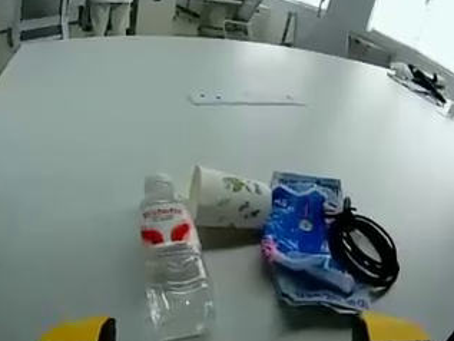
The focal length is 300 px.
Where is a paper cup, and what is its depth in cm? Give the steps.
Position in the image: (227, 201)
Endpoints: (226, 226), (233, 173)
Span in pixels = √((233 - 226)² + (226 - 173)²) = 53 px
Actual span ≈ 5.5 cm
Distance from the camera = focal length · actual span / span in pixels = 300 · 5.5 / 53 = 31.1 cm
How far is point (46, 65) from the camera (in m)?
0.634
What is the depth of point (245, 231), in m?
0.346
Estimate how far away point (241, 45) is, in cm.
108.4
